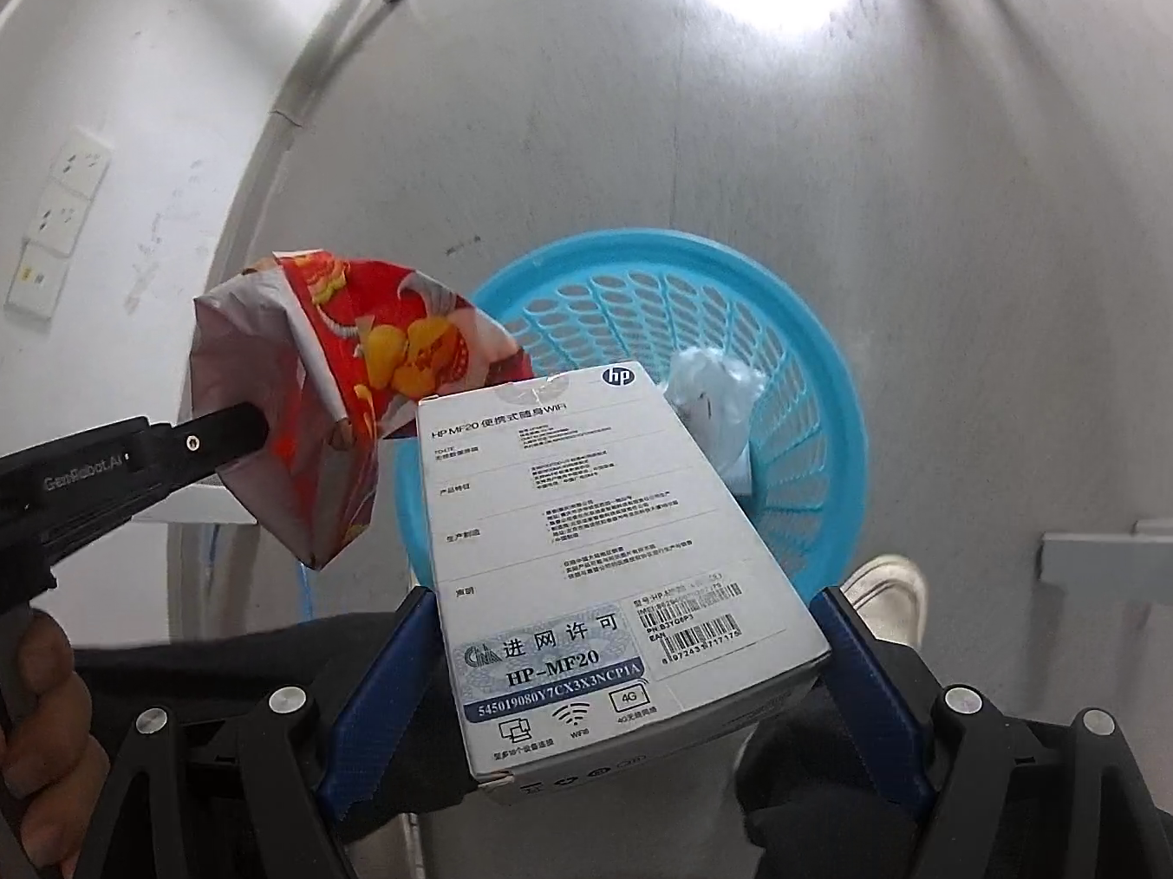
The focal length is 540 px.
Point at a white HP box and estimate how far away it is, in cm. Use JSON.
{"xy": [596, 532], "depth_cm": 12.6}
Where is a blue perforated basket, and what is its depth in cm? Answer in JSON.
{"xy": [812, 341], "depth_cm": 26.8}
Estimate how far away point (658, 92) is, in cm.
58.7
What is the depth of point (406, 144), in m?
0.66
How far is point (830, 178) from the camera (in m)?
0.53
